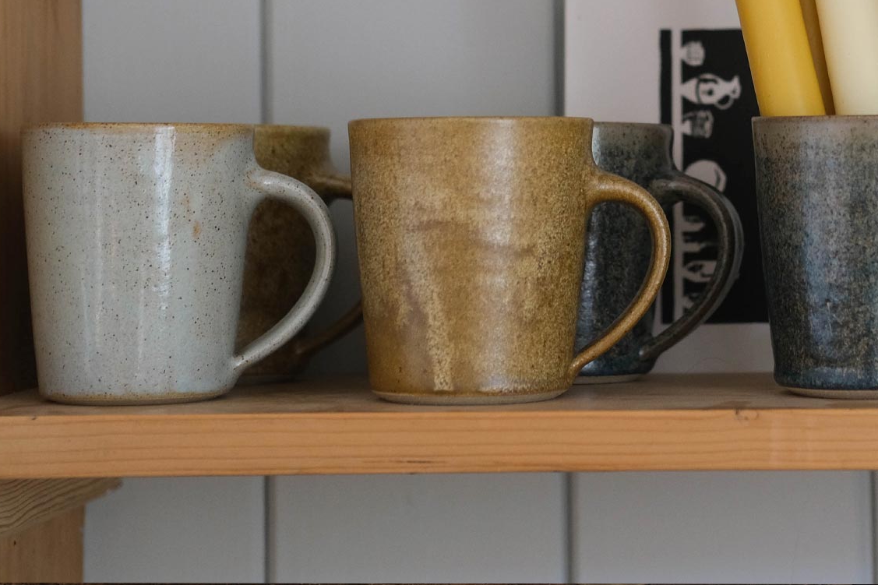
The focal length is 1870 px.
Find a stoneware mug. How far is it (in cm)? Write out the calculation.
Pixel: (483, 254)
Endpoints: (474, 399), (489, 118)
Size in pixels = √((489 - 474)² + (399 - 118)²) = 281 px
Actual size ≈ 9.4 cm
Distance from the camera = focal length × actual size / size in pixels = 1870 × 9.4 / 281 = 62.6 cm
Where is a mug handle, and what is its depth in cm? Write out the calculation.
Pixel: (656, 262)
Endpoints: (573, 379), (634, 185)
Size in pixels = √((634 - 573)² + (379 - 185)²) = 203 px
Actual size ≈ 6.9 cm
Distance from the camera = focal length × actual size / size in pixels = 1870 × 6.9 / 203 = 63.6 cm
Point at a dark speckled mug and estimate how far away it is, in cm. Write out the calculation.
Pixel: (635, 249)
Endpoints: (629, 378), (659, 125)
Size in pixels = √((659 - 629)² + (378 - 125)²) = 255 px
Actual size ≈ 9.3 cm
Distance from the camera = focal length × actual size / size in pixels = 1870 × 9.3 / 255 = 68.2 cm
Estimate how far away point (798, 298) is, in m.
0.623
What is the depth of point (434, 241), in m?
0.618
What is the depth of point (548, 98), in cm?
76.6
